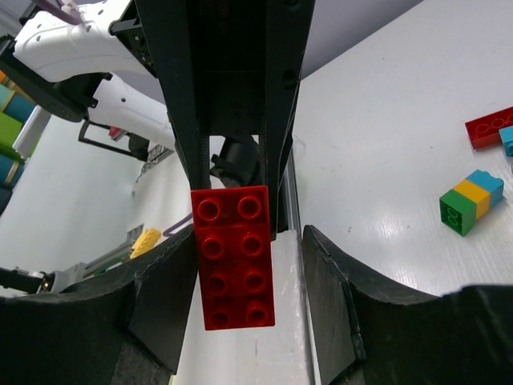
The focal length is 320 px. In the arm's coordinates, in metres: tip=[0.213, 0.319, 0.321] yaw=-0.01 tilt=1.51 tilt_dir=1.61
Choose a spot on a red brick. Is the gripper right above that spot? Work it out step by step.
Red brick: at (236, 257)
Going straight down, the gripper lands at: (251, 230)
Offset right in the image: about 0.003 m
Offset up in the image: about -0.018 m
Image right, in the arm's axes = (cos(yaw), sin(yaw)) = (cos(-0.01), sin(-0.01)) = (1.000, -0.010)
Image up, in the arm's axes = (-sin(yaw), cos(yaw)) = (0.010, 1.000)
Move = offset right * image right + offset up * image up = 0.003 * (1.000, -0.010) + (-0.018) * (0.010, 1.000) = (0.003, -0.018) m
Target = tip + move = (0.213, 0.319) + (0.003, -0.018) = (0.216, 0.301) m
Length of the move = sqrt(0.003^2 + (-0.018)^2) = 0.018 m
Lined up (within 0.02 m)? 0.018 < 0.02, so yes
